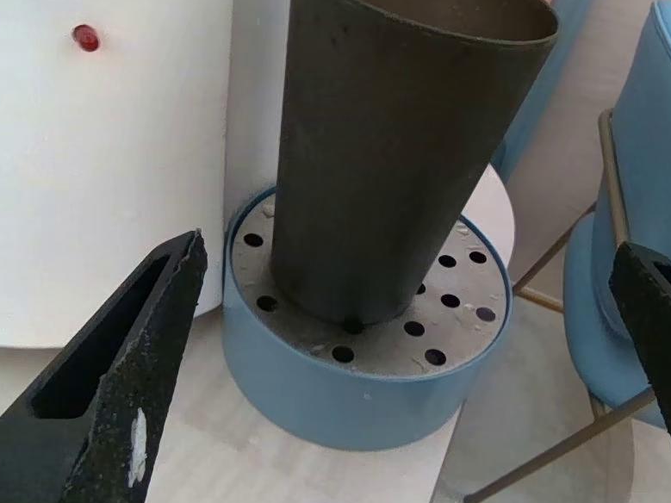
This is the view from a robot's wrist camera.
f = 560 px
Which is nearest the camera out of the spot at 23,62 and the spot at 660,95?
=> the spot at 23,62
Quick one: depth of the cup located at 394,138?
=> 5.9 inches
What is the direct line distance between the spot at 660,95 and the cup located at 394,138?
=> 26.0 inches
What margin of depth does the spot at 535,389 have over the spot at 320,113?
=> 43.3 inches
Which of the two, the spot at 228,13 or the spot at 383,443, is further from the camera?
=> the spot at 383,443
